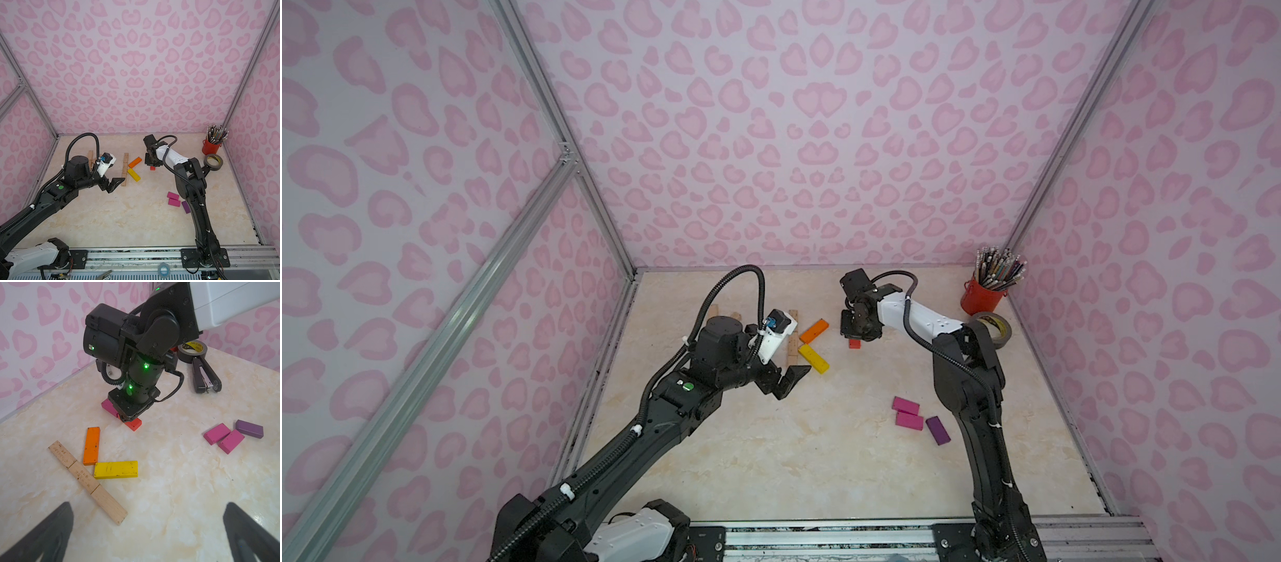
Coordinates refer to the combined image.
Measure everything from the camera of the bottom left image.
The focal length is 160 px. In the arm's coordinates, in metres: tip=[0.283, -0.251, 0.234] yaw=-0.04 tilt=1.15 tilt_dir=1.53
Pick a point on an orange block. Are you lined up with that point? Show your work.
Orange block: at (92, 446)
Where the gripper would land if lowered straight down: (148, 539)
Error right in the image: about -0.129 m
Error up in the image: about 0.165 m
Image right, in the arm's axes = (cos(yaw), sin(yaw)) = (cos(-0.04), sin(-0.04)) = (0.999, -0.040)
Image up, in the arm's axes = (-sin(yaw), cos(yaw)) = (0.040, 0.999)
Move = error right * image right + error up * image up = -0.129 * (0.999, -0.040) + 0.165 * (0.040, 0.999) = (-0.122, 0.170) m
New position = tip + move = (0.283, -0.251) + (-0.122, 0.170) = (0.161, -0.081) m
Length of the move = sqrt((-0.122)^2 + 0.170^2) = 0.209 m
Lined up (within 0.02 m)? 0.209 >= 0.02, so no
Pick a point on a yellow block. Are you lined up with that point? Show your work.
Yellow block: at (115, 469)
Where the gripper would land if lowered straight down: (148, 539)
Error right in the image: about -0.070 m
Error up in the image: about 0.113 m
Image right, in the arm's axes = (cos(yaw), sin(yaw)) = (cos(-0.04), sin(-0.04)) = (0.999, -0.040)
Image up, in the arm's axes = (-sin(yaw), cos(yaw)) = (0.040, 0.999)
Move = error right * image right + error up * image up = -0.070 * (0.999, -0.040) + 0.113 * (0.040, 0.999) = (-0.065, 0.116) m
New position = tip + move = (0.283, -0.251) + (-0.065, 0.116) = (0.218, -0.135) m
Length of the move = sqrt((-0.065)^2 + 0.116^2) = 0.133 m
Lined up (within 0.02 m)? 0.133 >= 0.02, so no
